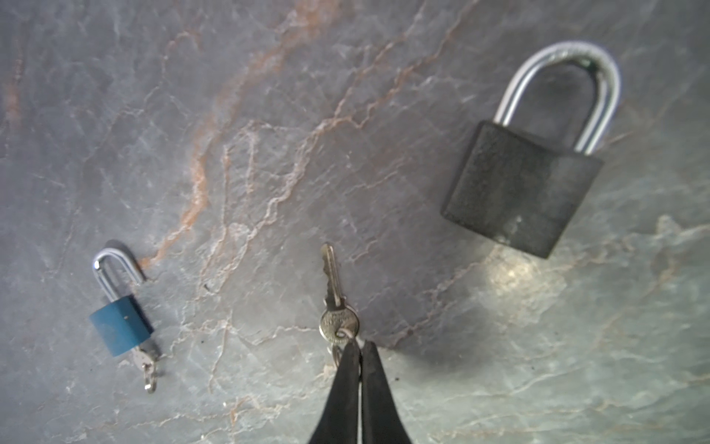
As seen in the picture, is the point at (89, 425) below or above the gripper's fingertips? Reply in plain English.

In the picture, the point at (89, 425) is below the gripper's fingertips.

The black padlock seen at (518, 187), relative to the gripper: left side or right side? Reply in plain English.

The side of the gripper that the black padlock seen at (518, 187) is on is the right.

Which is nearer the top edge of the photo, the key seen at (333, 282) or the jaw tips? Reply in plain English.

The key seen at (333, 282) is closer to the top edge than the jaw tips.

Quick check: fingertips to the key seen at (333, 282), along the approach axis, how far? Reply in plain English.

The fingertips would come level with the key seen at (333, 282) after a forward move of 1.8 centimeters.

